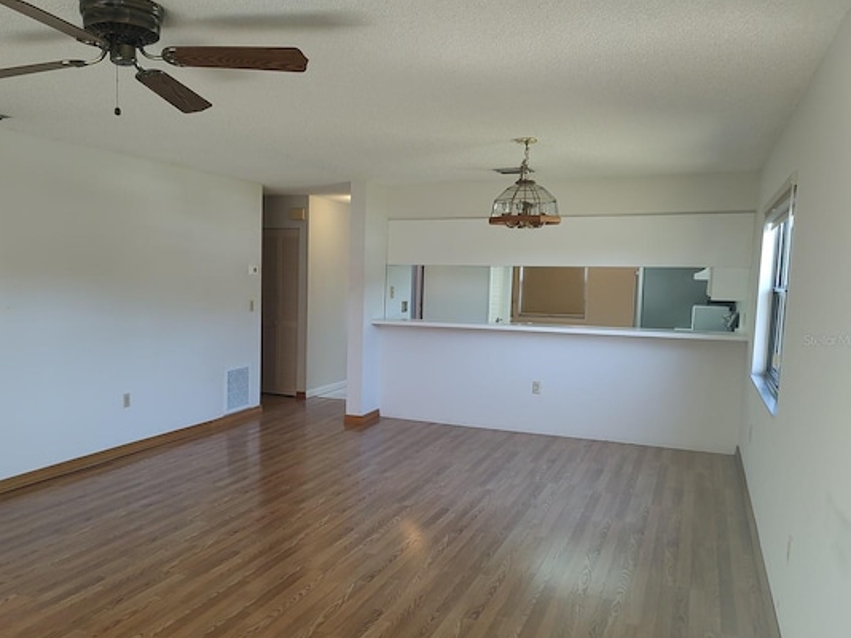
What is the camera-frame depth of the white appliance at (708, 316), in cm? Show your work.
Edges: (690, 318), (730, 319)
Actual span across the view ≈ 33.8 cm
Apparent span = sqrt((730 - 690)^2 + (319 - 318)^2) = 40 px
Focal length ≈ 670 px
Distance = focal length * actual span / apparent span = 670 * 33.8 / 40 = 566.1 cm
